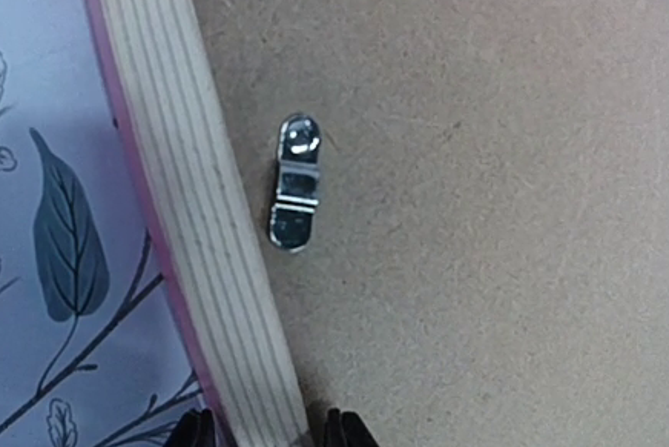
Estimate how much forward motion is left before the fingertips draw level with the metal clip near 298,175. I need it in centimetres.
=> 2.0
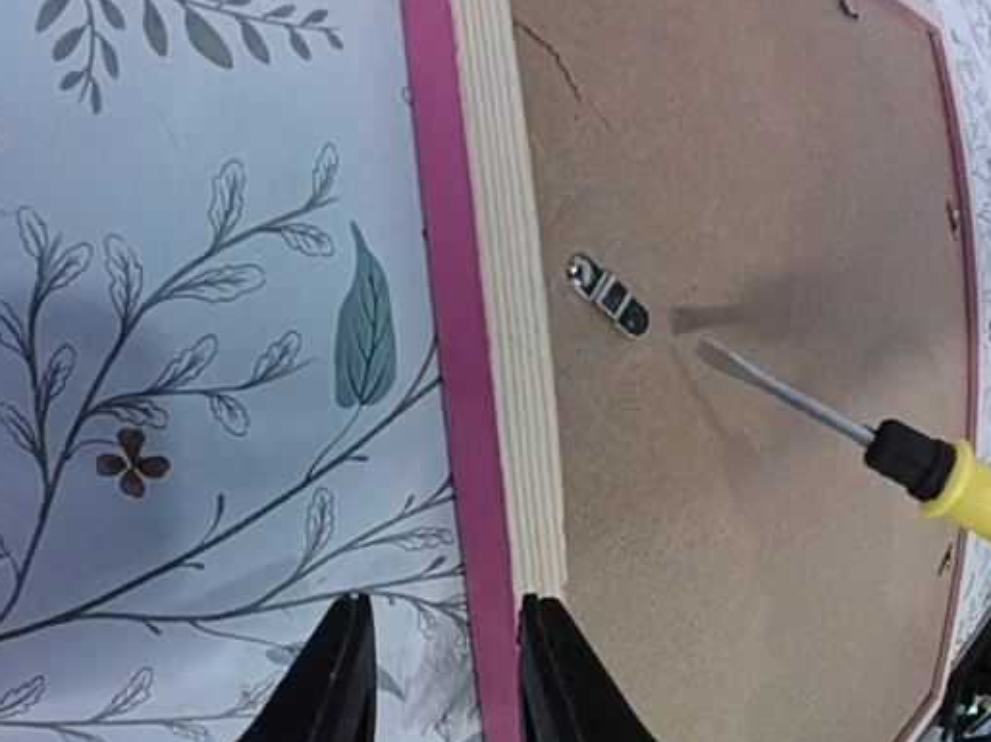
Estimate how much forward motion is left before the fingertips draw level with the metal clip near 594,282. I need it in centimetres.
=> 6.4
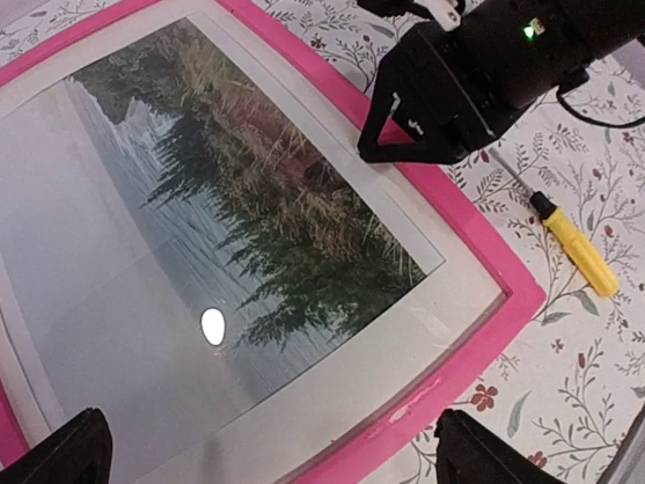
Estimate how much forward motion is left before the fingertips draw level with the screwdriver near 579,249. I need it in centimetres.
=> 13.8
